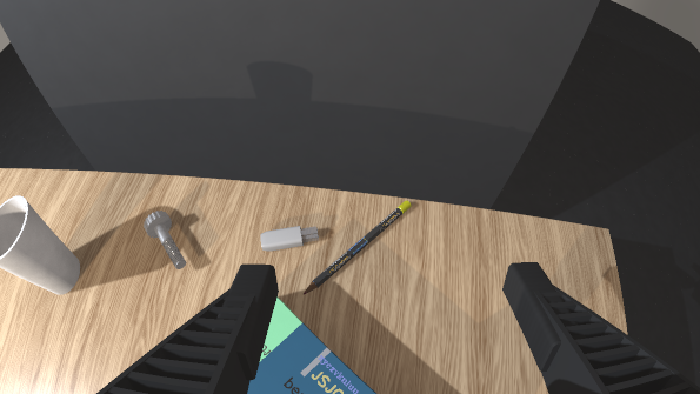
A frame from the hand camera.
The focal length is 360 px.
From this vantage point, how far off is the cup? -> I'd say 22.5 centimeters.
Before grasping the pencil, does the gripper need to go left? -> yes
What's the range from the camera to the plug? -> Roughly 32.2 centimeters from the viewpoint.
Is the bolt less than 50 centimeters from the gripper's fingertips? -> yes
